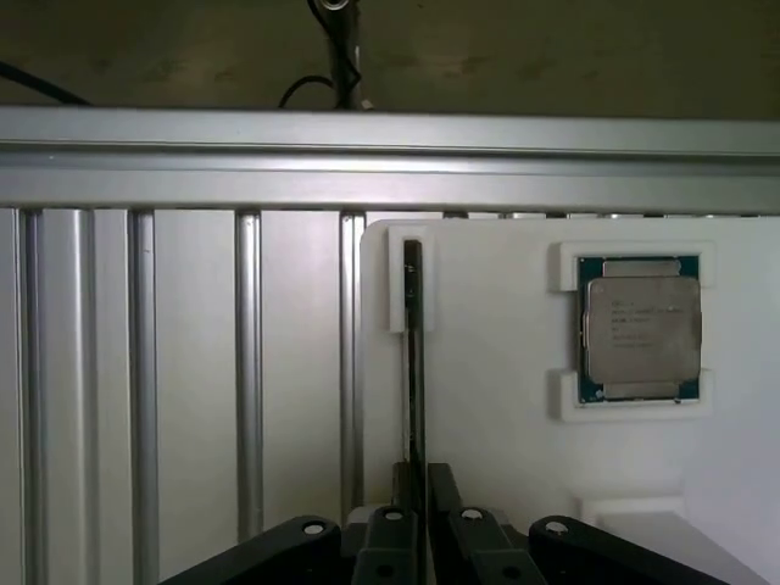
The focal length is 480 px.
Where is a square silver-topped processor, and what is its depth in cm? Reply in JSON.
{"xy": [642, 322], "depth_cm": 16.5}
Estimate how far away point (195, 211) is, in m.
0.18
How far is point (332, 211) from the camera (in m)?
0.18
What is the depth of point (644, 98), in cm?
107.7
